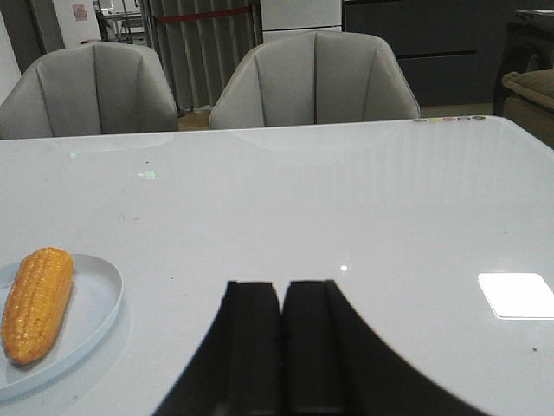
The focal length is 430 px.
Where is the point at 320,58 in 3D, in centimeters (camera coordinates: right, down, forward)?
(11.3, -33.9, 104.1)

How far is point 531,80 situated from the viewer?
4.817 feet

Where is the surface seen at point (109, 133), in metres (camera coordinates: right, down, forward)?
(-0.471, -0.185, 1.225)

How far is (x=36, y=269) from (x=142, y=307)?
10.2 centimetres

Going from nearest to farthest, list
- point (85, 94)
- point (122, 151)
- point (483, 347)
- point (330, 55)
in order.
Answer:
1. point (483, 347)
2. point (122, 151)
3. point (330, 55)
4. point (85, 94)

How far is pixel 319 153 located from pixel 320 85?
365 mm

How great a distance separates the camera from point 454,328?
350 mm

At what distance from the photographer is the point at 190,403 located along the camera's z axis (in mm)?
74

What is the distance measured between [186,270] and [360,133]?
1.619ft

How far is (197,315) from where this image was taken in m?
0.388

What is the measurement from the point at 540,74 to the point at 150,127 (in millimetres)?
1304

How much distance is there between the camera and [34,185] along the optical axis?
2.304ft

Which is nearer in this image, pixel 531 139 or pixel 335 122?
pixel 531 139

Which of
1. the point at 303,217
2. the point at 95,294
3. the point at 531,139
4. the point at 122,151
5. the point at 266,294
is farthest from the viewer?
the point at 122,151

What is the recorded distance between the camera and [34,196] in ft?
2.170

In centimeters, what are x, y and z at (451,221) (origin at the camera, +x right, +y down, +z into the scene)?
(20.8, 2.7, 50.3)

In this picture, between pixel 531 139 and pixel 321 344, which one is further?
pixel 531 139

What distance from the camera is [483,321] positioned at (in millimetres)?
355

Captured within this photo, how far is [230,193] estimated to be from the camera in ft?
2.030

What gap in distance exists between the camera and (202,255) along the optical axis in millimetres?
477

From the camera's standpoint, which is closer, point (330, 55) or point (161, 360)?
point (161, 360)

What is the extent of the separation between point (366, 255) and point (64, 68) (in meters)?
1.078

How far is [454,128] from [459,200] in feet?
1.017
